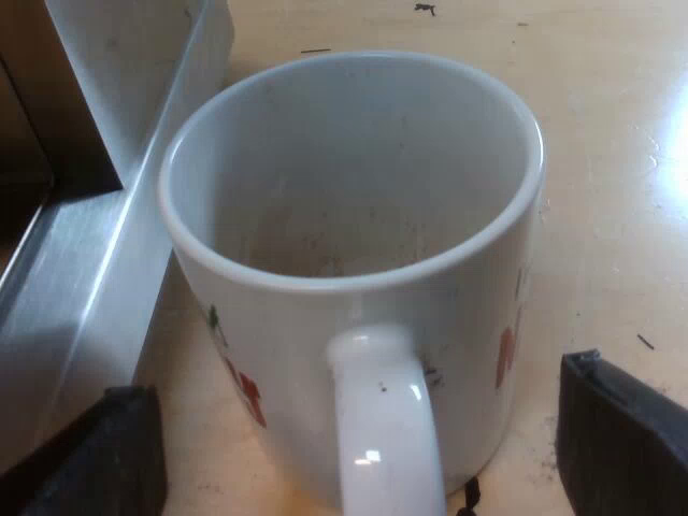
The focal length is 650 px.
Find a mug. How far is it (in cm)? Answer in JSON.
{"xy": [349, 194], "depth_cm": 19.4}
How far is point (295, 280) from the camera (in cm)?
11.9
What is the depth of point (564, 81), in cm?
32.3
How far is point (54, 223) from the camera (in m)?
0.20
